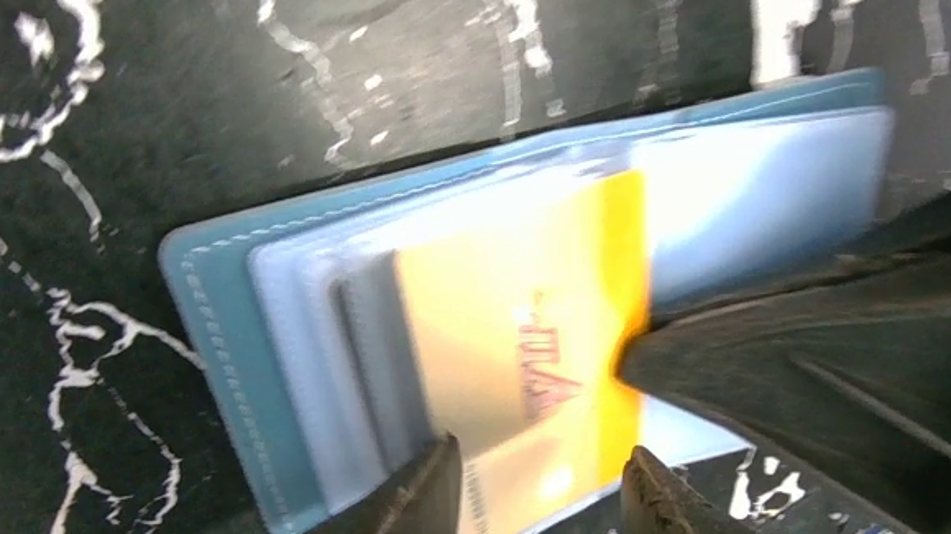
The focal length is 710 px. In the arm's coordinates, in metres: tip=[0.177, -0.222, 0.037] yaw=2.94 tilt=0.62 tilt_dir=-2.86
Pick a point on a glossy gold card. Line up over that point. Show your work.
Glossy gold card: pixel (526, 290)
Spot straight below the gripper: (510, 425)
Gap right in the picture ≈ 0.006 m
Gap up in the picture ≈ 0.033 m
Picture right, in the arm's axes = (cos(yaw), sin(yaw)) = (cos(2.94), sin(2.94)) = (-0.980, 0.200)
Picture up, in the arm's axes = (-sin(yaw), cos(yaw)) = (-0.200, -0.980)
Move = gap right × picture right + gap up × picture up = 0.006 × (-0.980, 0.200) + 0.033 × (-0.200, -0.980) = (-0.012, -0.031) m
Target = tip + move = (0.177, -0.222) + (-0.012, -0.031) = (0.165, -0.253) m
Length of the move = √((-0.012)² + (-0.031)²) = 0.033 m
Lined up before moving (within 0.02 m)? 0.033 ≥ 0.02, so no
